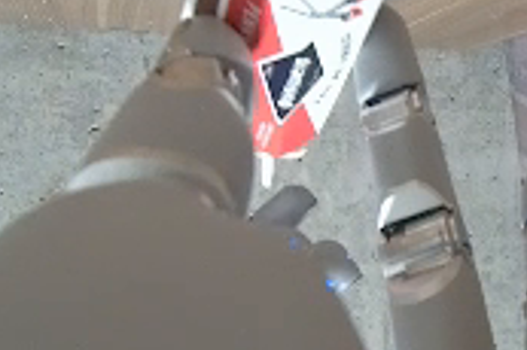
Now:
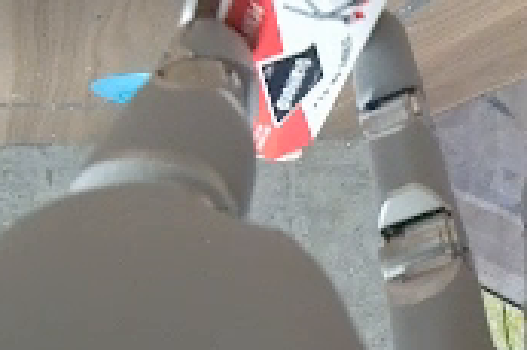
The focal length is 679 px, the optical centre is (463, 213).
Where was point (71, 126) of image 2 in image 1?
[168, 12]
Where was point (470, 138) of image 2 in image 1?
out of view
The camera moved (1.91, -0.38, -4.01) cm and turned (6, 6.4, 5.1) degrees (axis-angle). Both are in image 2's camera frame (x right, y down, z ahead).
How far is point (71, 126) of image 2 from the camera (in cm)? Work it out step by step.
In image 1: (168, 12)
Lens distortion: small, but non-square pixels can throw off triangulation
Depth by eye ≈ 75.9 cm
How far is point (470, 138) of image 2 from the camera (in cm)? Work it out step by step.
In image 1: out of view, so can't triangulate
Depth by eye ≈ 89.8 cm
